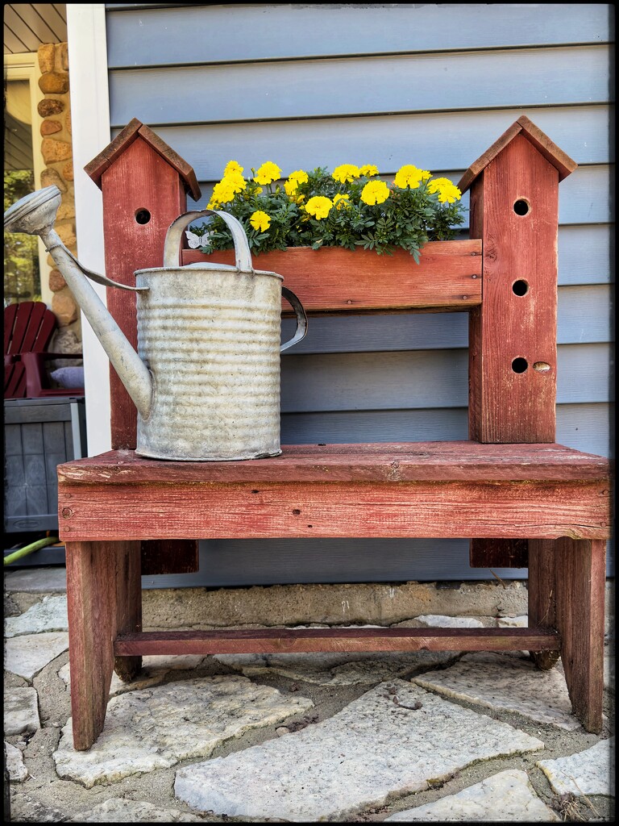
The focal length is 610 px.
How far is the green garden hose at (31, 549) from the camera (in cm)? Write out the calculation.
Endpoints: (3, 562), (56, 537)
True size ~ 24.4 cm
Size in the image = sqrt((56 - 3)**2 + (562 - 537)**2) = 59 px
Distance = focal length * true size / size in the image = 610 * 24.4 / 59 = 252.3 cm
